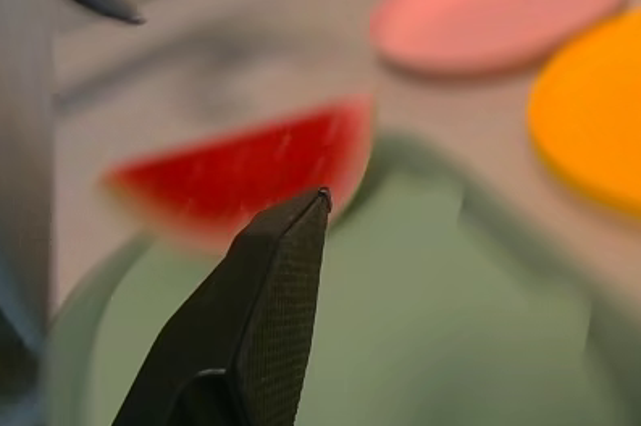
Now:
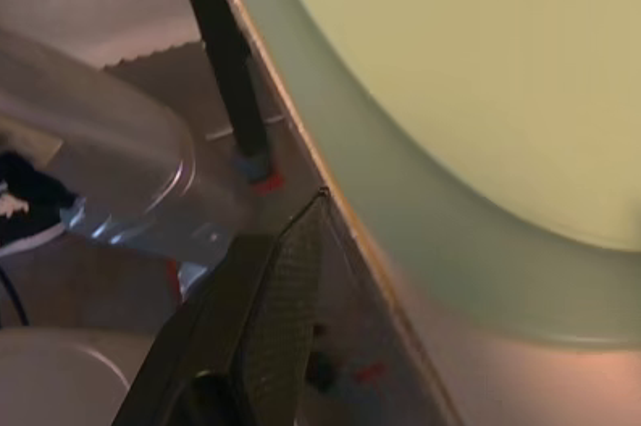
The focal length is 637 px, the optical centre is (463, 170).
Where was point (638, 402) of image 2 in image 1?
out of view
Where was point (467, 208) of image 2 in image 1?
out of view
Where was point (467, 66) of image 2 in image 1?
out of view
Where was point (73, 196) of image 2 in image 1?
out of view
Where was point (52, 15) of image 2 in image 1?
hidden
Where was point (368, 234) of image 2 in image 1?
out of view
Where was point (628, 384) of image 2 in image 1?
out of view
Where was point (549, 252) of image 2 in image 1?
out of view
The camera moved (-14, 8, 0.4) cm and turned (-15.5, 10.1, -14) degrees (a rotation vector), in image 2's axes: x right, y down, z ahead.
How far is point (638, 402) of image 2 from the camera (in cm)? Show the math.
Same point in image 1: out of view, so can't triangulate
Depth by eye: about 13.1 cm
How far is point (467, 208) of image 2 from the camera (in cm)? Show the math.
Same point in image 1: out of view, so can't triangulate
Depth by eye: about 16.0 cm
